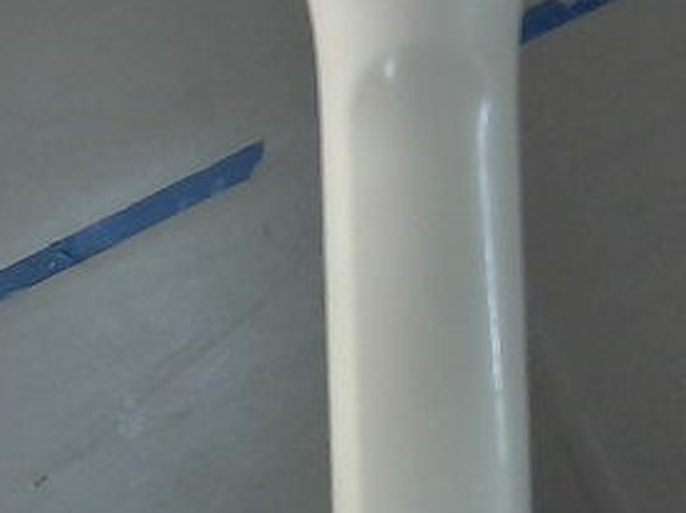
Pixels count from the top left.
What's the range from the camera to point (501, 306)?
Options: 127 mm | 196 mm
127 mm

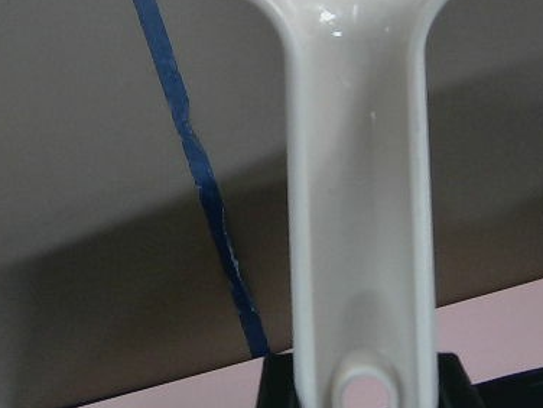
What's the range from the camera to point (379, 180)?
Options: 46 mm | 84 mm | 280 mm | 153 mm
153 mm

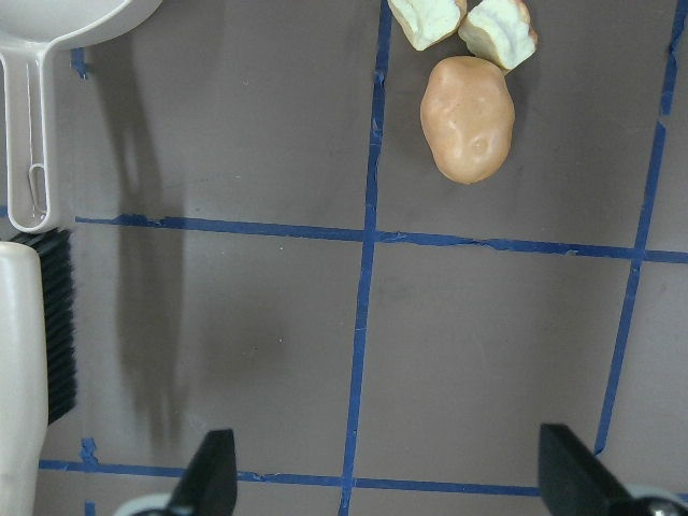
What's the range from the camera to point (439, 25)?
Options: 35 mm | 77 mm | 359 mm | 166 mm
359 mm

